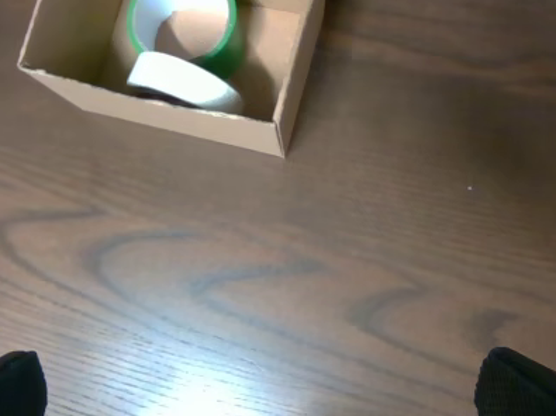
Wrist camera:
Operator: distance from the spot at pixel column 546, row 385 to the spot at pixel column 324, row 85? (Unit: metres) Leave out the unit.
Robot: 0.353
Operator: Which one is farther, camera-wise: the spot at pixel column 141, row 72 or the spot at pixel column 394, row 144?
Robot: spot at pixel column 394, row 144
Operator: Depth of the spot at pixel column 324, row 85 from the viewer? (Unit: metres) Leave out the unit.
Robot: 0.401
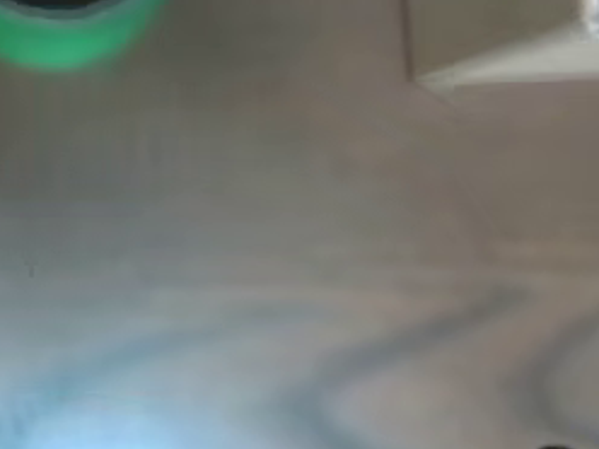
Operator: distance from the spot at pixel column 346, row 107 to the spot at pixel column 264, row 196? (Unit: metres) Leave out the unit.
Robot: 0.052
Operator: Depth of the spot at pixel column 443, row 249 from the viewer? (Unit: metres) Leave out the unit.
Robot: 0.343
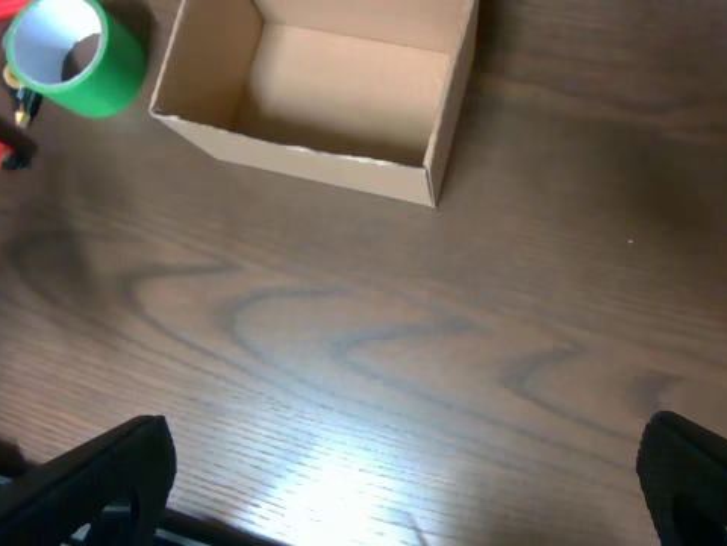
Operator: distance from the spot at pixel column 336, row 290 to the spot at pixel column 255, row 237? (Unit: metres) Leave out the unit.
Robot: 0.084
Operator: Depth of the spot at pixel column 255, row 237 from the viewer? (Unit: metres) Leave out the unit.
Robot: 0.419
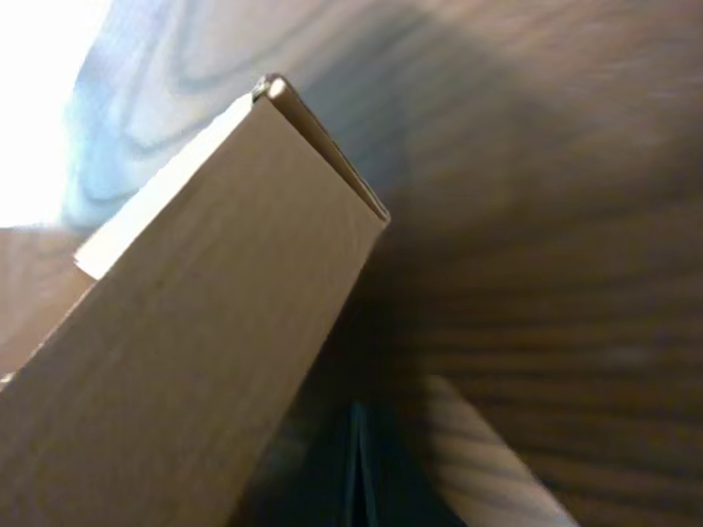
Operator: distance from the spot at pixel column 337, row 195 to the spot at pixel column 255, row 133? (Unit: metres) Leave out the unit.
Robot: 0.020
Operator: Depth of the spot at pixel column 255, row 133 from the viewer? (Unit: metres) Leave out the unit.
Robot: 0.083
